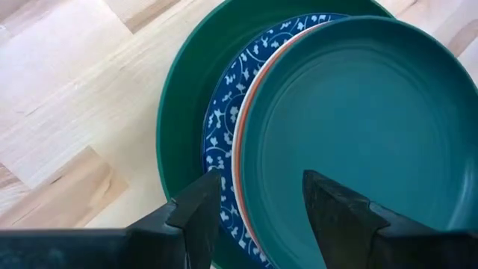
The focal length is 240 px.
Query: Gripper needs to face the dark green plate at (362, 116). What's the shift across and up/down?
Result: right by 83 millimeters; up by 7 millimeters
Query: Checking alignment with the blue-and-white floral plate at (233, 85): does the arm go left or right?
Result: left
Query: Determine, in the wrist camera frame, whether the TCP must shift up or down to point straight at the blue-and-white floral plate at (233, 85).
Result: up
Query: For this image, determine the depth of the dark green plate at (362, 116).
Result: 185 millimeters
